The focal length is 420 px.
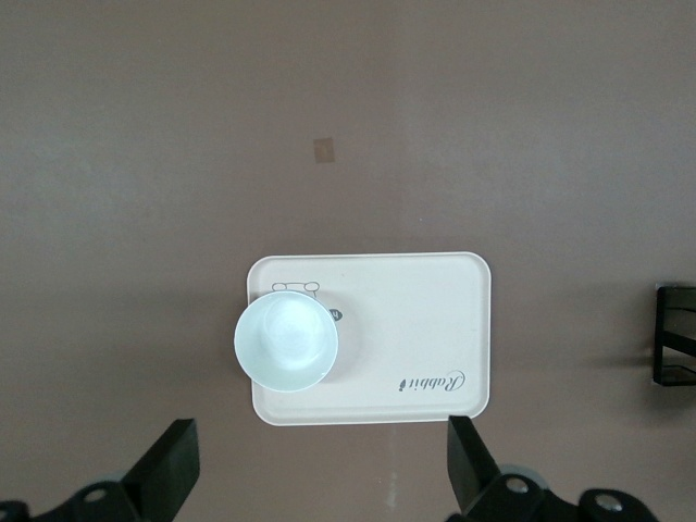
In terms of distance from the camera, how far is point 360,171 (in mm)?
524

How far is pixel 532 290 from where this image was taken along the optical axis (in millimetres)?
543

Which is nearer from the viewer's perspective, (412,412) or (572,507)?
(572,507)

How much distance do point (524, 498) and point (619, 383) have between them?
56.5 centimetres

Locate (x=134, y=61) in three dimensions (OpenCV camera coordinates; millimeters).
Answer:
(-264, -248, 508)

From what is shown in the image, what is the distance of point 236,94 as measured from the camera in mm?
513

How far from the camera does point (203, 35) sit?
0.506m

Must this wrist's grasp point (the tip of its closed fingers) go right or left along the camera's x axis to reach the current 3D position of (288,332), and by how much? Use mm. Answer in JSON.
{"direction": "left", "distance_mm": 68}

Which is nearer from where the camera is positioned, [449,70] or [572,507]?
[572,507]

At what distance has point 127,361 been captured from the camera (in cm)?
54.2

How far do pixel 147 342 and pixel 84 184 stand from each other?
21.2 centimetres

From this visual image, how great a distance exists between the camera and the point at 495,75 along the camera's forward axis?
1.693ft

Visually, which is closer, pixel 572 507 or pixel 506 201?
pixel 572 507

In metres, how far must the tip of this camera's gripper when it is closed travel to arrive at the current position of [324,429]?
0.421

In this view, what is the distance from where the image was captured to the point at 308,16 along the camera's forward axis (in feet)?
1.660

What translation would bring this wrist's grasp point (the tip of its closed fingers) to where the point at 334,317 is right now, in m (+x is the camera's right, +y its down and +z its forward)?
(-0.011, 0.003, 0.376)

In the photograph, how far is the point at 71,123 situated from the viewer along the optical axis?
0.513 m

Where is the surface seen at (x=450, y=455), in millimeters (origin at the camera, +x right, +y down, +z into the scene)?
(34, 65, 143)

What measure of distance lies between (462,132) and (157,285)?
0.430m

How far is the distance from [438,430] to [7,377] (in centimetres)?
56.7

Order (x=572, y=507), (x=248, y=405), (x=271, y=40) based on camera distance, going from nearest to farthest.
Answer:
(x=572, y=507)
(x=271, y=40)
(x=248, y=405)

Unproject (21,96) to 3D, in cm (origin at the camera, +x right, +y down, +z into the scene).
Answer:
(-40.2, -20.6, 51.0)

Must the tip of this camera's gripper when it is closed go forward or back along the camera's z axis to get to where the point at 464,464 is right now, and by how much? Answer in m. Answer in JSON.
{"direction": "back", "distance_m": 0.040}

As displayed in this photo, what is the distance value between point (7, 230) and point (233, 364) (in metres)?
0.329

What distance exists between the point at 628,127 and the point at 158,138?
0.586 metres

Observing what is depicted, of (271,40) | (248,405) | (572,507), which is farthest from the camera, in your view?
(248,405)

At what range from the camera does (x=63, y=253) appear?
0.528 m
